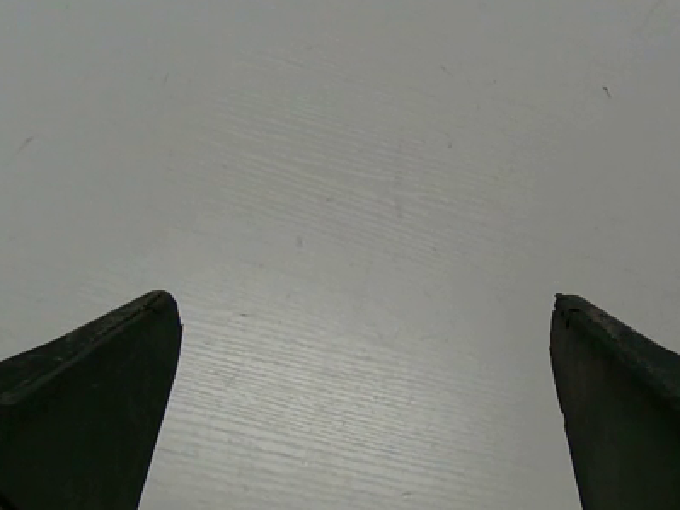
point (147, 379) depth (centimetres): 13
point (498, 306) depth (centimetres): 39
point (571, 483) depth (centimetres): 36
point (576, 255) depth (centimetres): 41
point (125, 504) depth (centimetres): 12
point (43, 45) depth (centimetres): 39
